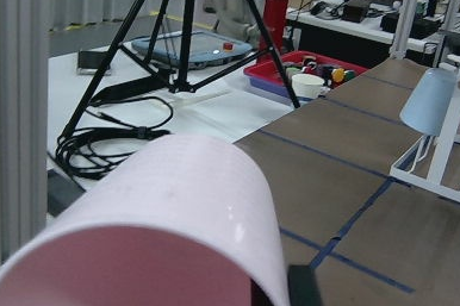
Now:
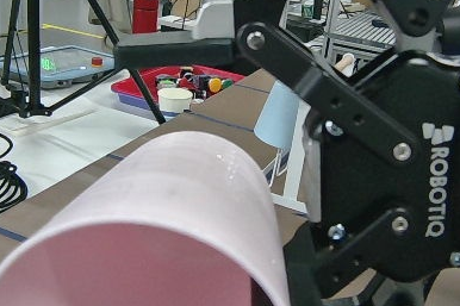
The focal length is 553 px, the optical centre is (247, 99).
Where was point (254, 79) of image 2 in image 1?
[379, 71]
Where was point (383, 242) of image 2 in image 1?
moved
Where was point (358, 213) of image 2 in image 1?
moved
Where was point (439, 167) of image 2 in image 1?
moved
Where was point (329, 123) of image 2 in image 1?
moved
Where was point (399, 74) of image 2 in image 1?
moved
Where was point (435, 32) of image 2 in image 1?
moved
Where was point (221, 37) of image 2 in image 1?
moved
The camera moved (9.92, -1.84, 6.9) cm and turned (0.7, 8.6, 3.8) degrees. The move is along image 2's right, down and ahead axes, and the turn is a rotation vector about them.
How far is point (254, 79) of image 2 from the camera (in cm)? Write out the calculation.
In image 1: (379, 71)
Lens distortion: small
With the camera's turn undone = (379, 71) rotated by (-0.7, -8.6, -3.8) degrees = (292, 73)
Parallax in x = 292 - 254 = 38 px
Pixels from centre = 292 - 247 = 45 px
Depth = (focal length * move right - pixels from centre * move ahead) / parallax = (553 * 9.92 - 45 * 6.9) / 38 = (5485.76 - 310.5) / 38 = 5175.26 / 38 = 136.2 cm
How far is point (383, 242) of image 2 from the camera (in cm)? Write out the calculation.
In image 1: it moved, so can't triangulate
Depth ≈ 18.0 cm
